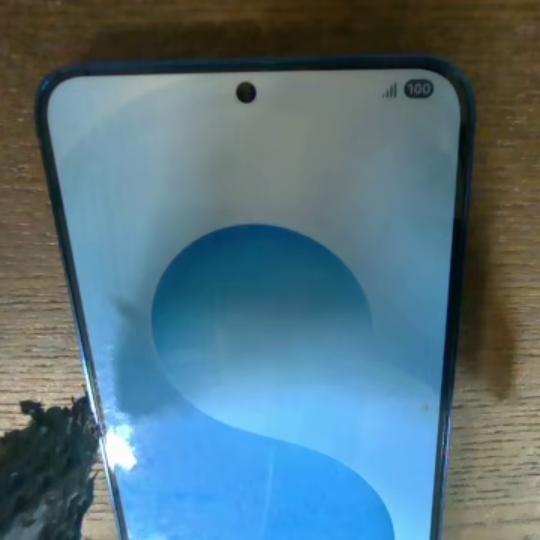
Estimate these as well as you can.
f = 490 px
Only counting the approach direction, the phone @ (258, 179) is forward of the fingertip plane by 13 mm.
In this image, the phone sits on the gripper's left.
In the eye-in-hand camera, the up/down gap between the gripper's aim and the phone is 49 mm up.
